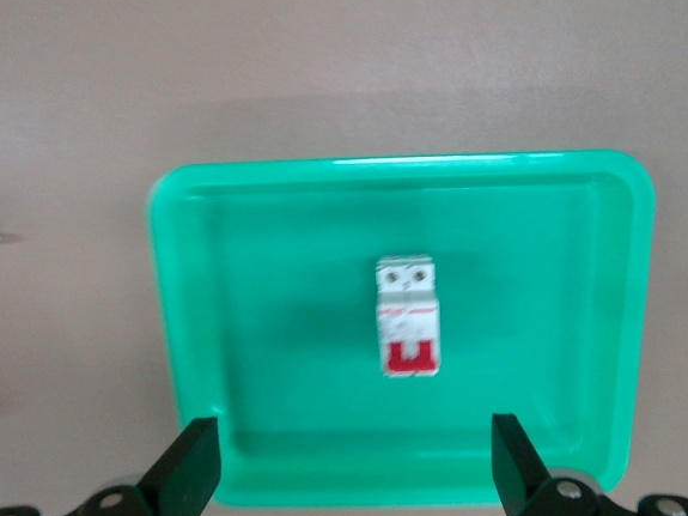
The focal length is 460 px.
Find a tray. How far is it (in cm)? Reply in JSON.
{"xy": [263, 277], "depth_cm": 34.3}
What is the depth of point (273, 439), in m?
0.38
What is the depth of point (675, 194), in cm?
32.2
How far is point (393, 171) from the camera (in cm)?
29.1
